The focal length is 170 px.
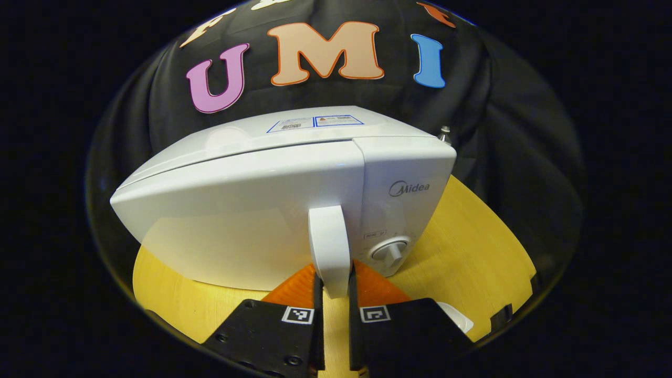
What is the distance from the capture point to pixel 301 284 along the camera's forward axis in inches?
3.77

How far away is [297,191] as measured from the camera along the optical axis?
0.299 feet

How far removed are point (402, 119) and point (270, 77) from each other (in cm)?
46.6

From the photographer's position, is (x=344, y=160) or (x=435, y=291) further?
(x=435, y=291)

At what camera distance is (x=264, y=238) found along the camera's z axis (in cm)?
11.4

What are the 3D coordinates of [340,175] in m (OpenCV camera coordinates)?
(0.002, -0.011, 0.089)

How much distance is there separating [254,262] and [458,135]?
2.559ft

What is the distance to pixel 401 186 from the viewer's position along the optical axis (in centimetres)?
10.2

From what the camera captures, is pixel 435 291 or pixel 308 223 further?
pixel 435 291

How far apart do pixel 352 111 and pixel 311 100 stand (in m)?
0.333

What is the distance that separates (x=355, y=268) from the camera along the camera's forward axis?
11.6 cm

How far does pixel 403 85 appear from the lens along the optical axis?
412 mm

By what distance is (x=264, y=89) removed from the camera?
1.317 ft

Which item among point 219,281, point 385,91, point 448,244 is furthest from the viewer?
point 385,91

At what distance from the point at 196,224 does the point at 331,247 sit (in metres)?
0.112

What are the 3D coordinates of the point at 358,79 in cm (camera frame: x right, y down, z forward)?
(6.7, -39.6, 40.1)

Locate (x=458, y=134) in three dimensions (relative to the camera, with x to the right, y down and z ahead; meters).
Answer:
(0.500, -0.277, 0.517)

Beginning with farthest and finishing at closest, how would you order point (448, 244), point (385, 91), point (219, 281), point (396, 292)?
point (385, 91)
point (448, 244)
point (219, 281)
point (396, 292)

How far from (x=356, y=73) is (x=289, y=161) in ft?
1.659

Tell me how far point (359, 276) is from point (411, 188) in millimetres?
78

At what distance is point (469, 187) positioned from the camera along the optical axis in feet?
2.236

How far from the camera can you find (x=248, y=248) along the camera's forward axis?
121mm
